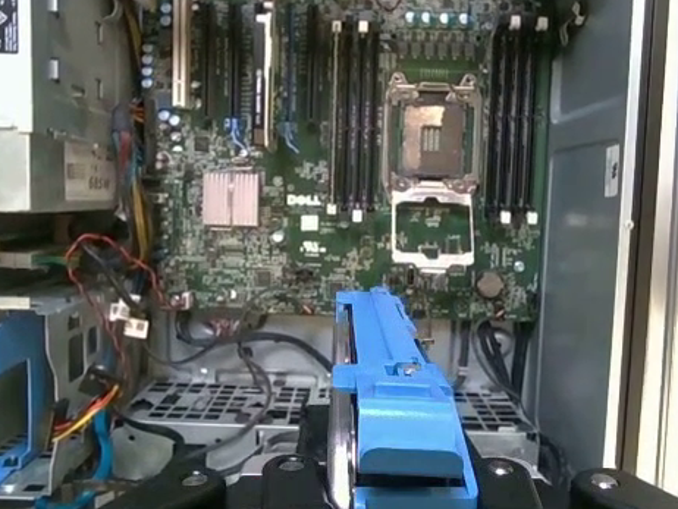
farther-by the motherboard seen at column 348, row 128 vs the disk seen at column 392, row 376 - 0.342 m.
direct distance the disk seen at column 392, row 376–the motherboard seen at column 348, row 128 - 0.364 m.
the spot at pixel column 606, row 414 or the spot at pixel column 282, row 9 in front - The spot at pixel column 606, row 414.
